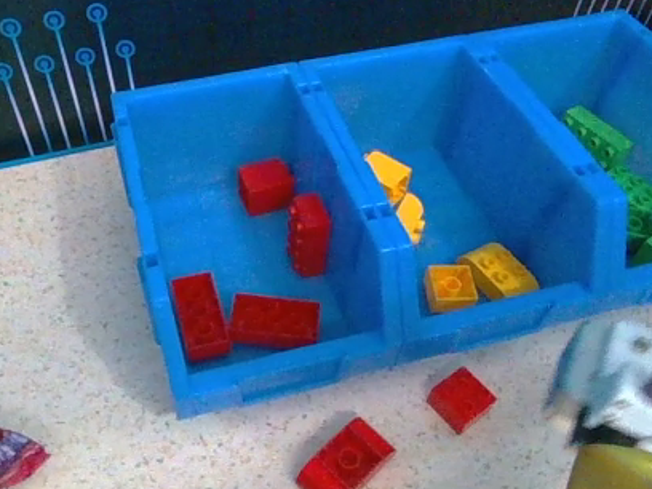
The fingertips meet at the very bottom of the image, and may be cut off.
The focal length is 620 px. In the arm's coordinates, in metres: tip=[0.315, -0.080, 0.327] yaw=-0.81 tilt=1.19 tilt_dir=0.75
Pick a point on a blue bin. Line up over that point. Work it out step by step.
Blue bin: pixel (280, 363)
Going straight down, the gripper lands: below the picture
Error right in the picture ≈ 0.018 m
Error up in the picture ≈ 0.171 m
Picture right, in the arm's axes = (cos(yaw), sin(yaw)) = (cos(-0.81), sin(-0.81)) = (0.689, -0.724)
Picture up, in the arm's axes = (-sin(yaw), cos(yaw)) = (0.724, 0.689)
Move = error right × picture right + error up × picture up = 0.018 × (0.689, -0.724) + 0.171 × (0.724, 0.689) = (0.136, 0.105) m
New position = tip + move = (0.315, -0.080) + (0.136, 0.105) = (0.451, 0.025) m
Distance to move = √(0.136² + 0.105²) = 0.172 m
Lined up before moving (within 0.02 m)? 0.172 ≥ 0.02, so no
